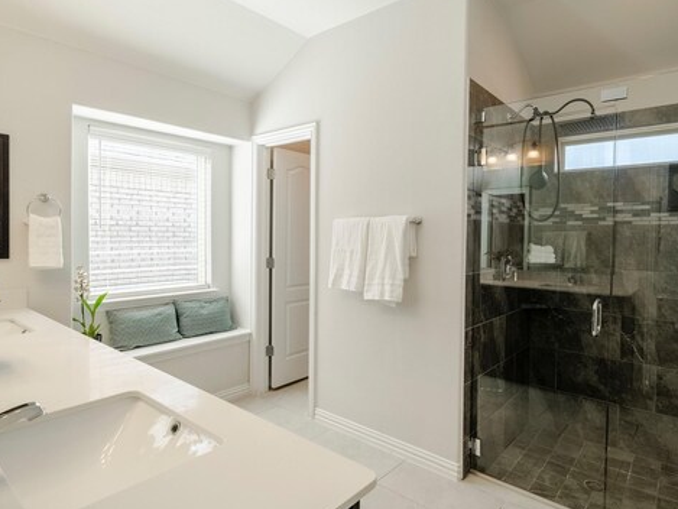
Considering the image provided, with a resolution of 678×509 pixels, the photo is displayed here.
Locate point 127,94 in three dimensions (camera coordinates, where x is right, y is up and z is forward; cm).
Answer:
(-142, 109, 289)

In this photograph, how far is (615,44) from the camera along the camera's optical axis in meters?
2.44

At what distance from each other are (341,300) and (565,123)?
192 cm

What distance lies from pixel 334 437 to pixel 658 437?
2115 mm

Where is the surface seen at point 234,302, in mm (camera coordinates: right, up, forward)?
(-917, -433, 3788)

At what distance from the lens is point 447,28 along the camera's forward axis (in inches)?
85.8

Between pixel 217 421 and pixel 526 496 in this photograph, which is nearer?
pixel 217 421

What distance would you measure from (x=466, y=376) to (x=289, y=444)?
5.08 feet

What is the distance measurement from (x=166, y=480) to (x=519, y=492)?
201cm

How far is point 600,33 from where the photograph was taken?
241 cm

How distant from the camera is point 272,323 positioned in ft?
11.8

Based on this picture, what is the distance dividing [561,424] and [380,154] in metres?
2.13

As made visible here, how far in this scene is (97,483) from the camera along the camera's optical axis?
3.59ft

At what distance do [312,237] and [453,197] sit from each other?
1.16m

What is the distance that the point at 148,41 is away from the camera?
2741 mm

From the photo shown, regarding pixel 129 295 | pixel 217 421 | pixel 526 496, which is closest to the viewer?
pixel 217 421

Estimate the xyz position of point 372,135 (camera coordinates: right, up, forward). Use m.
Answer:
(0.22, 0.77, 2.59)

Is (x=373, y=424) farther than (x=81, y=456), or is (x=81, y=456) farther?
(x=373, y=424)

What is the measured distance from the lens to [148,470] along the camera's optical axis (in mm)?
1050

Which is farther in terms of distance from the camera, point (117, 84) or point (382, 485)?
point (117, 84)

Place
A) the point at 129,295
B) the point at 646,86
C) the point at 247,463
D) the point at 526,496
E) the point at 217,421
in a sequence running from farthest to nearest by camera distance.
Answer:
the point at 129,295 > the point at 646,86 > the point at 526,496 > the point at 217,421 > the point at 247,463

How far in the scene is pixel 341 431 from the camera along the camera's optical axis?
112 inches

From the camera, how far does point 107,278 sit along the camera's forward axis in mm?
3203
